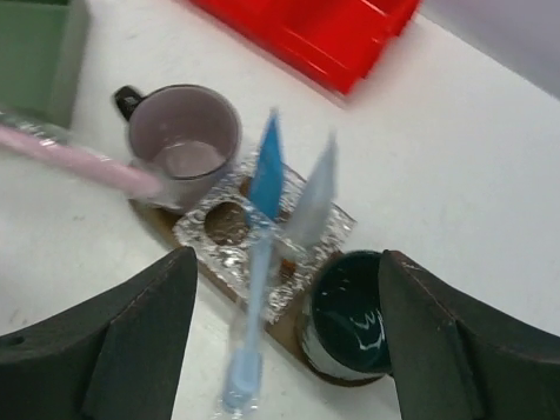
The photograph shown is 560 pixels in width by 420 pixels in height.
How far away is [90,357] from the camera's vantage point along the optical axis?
2.91 inches

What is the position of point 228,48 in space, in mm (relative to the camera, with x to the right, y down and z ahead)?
(-61, -193, 553)

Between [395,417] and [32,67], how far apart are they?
1.685 ft

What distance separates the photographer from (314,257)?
34.5cm

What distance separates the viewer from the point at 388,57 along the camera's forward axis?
57.7cm

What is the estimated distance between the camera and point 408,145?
20.67 inches

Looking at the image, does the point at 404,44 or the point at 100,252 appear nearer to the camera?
the point at 100,252

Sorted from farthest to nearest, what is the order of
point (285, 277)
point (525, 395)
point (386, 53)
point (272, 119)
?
point (386, 53) → point (285, 277) → point (272, 119) → point (525, 395)

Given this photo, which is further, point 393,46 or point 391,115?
point 393,46

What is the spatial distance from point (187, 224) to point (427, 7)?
1.609 ft

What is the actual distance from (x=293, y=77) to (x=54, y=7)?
0.293 meters

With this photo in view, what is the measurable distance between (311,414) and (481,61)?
48.0 centimetres

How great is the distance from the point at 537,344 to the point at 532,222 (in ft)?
1.609

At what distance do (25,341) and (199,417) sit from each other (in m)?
0.351

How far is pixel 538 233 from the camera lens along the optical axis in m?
0.496

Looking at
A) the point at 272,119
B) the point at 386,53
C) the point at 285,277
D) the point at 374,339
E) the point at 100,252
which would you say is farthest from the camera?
the point at 386,53

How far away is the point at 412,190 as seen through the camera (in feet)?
1.644

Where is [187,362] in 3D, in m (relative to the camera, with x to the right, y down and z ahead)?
(-0.080, 0.133, 0.407)

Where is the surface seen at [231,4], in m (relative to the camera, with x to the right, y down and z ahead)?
(-0.056, -0.237, 0.528)

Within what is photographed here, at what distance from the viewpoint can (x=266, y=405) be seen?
0.399m

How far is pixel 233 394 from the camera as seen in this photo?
0.236 metres

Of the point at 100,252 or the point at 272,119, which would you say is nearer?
the point at 272,119

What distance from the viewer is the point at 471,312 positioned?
0.298 feet
